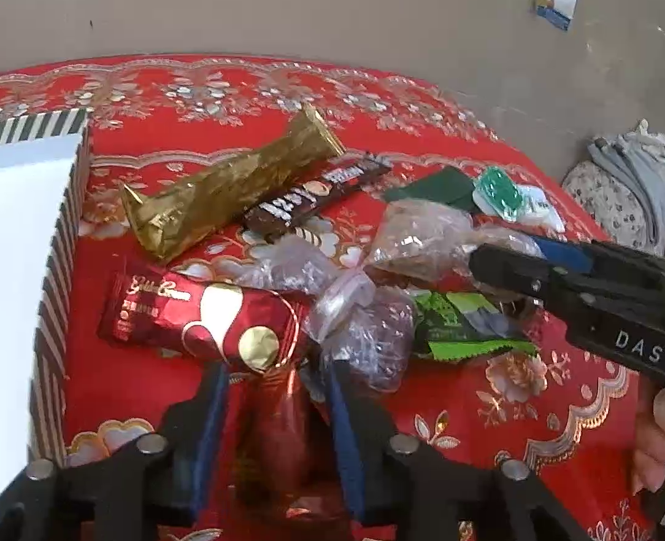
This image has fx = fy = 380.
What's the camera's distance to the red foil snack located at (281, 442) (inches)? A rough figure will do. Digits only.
4

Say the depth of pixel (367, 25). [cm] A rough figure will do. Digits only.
53

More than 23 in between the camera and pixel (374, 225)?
no

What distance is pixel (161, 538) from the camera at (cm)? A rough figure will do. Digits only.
9

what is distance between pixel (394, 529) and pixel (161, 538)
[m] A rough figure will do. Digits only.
0.08

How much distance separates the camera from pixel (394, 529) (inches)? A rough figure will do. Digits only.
5

